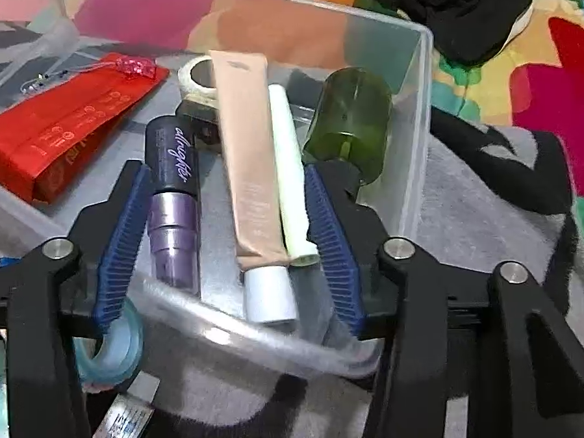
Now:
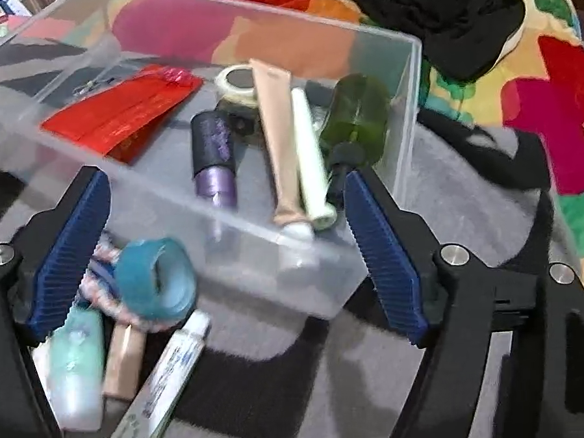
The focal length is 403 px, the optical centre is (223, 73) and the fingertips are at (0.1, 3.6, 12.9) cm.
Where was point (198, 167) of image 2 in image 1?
[152, 189]
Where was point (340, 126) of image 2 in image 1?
[329, 137]
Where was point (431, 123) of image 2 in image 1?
[441, 126]
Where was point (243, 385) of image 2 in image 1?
out of view
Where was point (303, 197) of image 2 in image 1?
[283, 229]
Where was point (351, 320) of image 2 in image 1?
[334, 381]
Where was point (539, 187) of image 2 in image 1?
[564, 211]
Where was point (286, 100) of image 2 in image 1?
[258, 98]
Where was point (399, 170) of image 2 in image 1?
[409, 197]
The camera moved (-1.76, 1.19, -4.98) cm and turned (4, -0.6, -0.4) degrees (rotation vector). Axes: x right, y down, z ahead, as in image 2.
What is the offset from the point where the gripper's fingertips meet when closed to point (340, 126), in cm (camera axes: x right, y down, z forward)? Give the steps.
Match in image 1: (329, 137)
Lens distortion: small
Corrected for the turn = (329, 137) rotated by (-4, 0.6, 0.4) degrees = (334, 167)
Disparity in y = 167 - 126 = 41 px
Pixels from centre = 167 - 73 = 94 px
Depth = (focal length * move down - pixels from centre * move ahead) / disparity = (403 * 1.19 - 94 * (-4.98)) / 41 = (479.57 - (-468.12)) / 41 = 947.69 / 41 = 23.1 cm
Right of the camera ≈ 6.9 cm
Down from the camera ≈ 3.2 cm
From the fingertips = (right, down, depth) - fingertips = (6.9, 3.2, 23.1) - (0.1, 3.6, 12.9) = (6.8, -0.4, 10.2) cm
If I closed now, would that point be between the fingertips? no
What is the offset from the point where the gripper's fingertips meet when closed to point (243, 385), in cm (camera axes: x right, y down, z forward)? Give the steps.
Match in image 1: out of view, so can't triangulate
Estimated depth ≈ 14.1 cm
Right of the camera ≈ 0.9 cm
Down from the camera ≈ 14.1 cm
From the fingertips = (right, down, depth) - fingertips = (0.9, 14.1, 14.1) - (0.1, 3.6, 12.9) = (0.8, 10.5, 1.2) cm
If I closed now, would that point be between the fingertips? no
